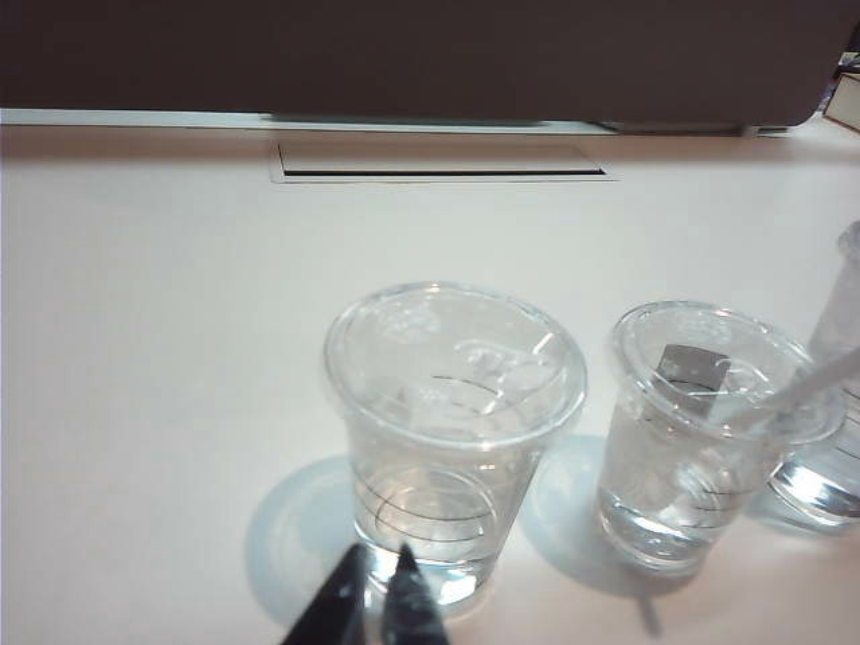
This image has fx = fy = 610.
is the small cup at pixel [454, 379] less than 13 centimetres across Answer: yes
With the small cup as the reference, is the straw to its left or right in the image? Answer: right
